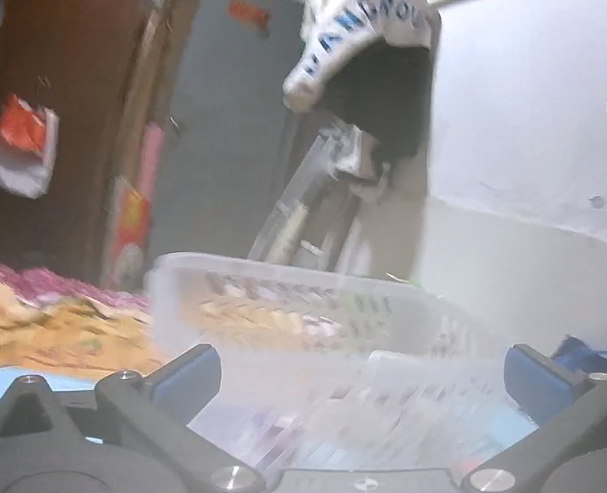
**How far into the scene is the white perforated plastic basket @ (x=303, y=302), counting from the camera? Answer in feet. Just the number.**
1.3

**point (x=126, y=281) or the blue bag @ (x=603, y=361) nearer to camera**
blue bag @ (x=603, y=361)

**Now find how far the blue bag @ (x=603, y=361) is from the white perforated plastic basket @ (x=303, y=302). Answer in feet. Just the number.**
2.1

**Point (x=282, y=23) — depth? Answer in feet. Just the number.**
8.2

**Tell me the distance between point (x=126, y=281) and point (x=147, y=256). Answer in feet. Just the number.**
0.7

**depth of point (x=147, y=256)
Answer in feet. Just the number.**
8.3

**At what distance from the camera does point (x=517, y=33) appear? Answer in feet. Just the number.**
3.3

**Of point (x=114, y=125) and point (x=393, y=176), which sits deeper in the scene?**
point (x=114, y=125)

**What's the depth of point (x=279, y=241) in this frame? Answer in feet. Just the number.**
6.3

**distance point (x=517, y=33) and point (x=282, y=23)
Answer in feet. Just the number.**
6.0

